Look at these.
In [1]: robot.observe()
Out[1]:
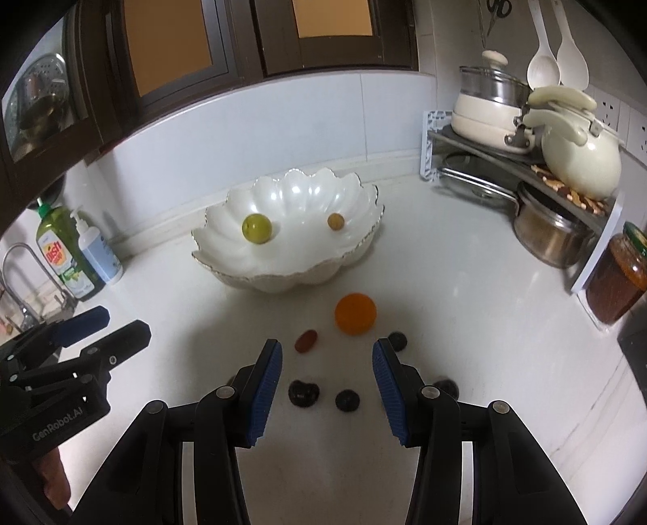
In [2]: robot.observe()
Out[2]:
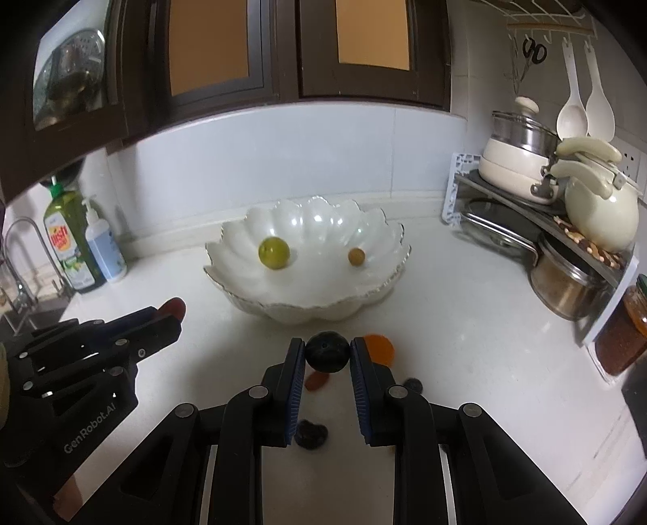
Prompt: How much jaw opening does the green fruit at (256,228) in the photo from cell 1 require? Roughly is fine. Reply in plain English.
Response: The green fruit at (256,228) in the photo from cell 1: about 2 inches.

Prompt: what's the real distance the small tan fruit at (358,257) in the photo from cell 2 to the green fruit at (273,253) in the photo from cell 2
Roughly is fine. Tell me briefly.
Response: Approximately 5 inches.

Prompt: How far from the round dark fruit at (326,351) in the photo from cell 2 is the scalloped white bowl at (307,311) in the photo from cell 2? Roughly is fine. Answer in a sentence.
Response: They're about 5 inches apart.

